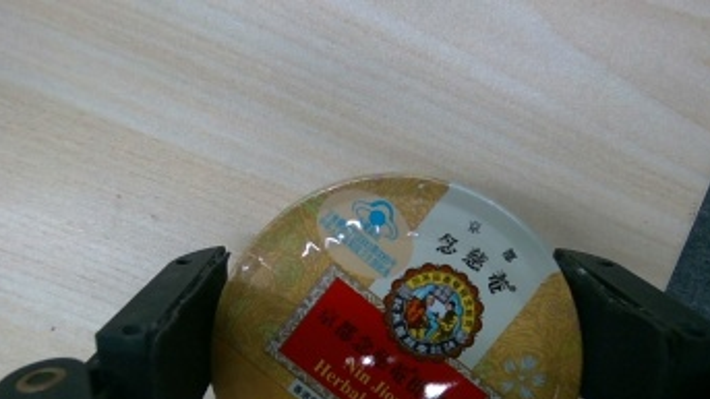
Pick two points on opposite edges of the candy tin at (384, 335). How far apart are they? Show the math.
Physical size ~ 5.9 cm
Edge pixels: (214, 335), (578, 335)
Apparent size = 578 - 214 = 364 px
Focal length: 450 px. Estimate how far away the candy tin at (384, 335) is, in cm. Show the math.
Depth = focal length * physical size / apparent size = 450 * 5.9 / 364 = 7.3 cm
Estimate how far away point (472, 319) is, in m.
0.071
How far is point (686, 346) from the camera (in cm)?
6.0
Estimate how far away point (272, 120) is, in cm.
10.7
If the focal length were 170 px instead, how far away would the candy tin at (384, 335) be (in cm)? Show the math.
Depth = focal length * physical size / apparent size = 170 * 5.9 / 364 = 2.8 cm
